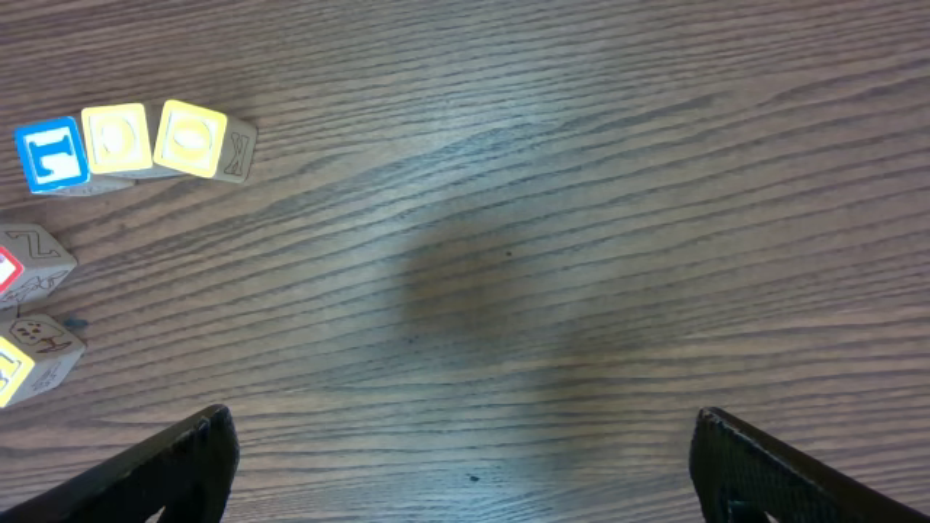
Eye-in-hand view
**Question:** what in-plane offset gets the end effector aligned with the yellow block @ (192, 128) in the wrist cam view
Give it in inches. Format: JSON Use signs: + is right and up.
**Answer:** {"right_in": -4.7, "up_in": 1.5}

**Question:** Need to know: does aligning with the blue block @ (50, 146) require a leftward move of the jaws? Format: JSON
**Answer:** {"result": true}

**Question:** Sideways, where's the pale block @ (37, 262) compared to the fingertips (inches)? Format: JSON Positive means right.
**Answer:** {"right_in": -8.2}

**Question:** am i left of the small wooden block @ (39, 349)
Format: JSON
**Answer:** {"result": false}

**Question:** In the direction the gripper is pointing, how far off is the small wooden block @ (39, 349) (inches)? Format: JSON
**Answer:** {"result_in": 4.6}

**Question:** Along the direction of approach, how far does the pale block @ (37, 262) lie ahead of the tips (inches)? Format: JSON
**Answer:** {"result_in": 5.2}

